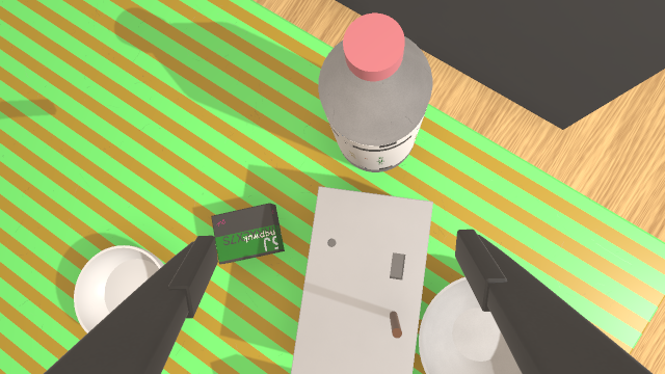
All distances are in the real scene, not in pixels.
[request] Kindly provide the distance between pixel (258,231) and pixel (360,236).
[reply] 3.9in
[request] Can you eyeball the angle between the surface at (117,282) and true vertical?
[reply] 90 degrees
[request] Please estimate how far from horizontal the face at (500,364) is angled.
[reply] 41 degrees
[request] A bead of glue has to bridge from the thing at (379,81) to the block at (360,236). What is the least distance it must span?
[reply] 1.0in
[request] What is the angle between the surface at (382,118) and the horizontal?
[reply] 60 degrees
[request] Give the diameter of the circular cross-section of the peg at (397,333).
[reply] 0.2in
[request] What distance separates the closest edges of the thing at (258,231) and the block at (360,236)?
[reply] 1.2in
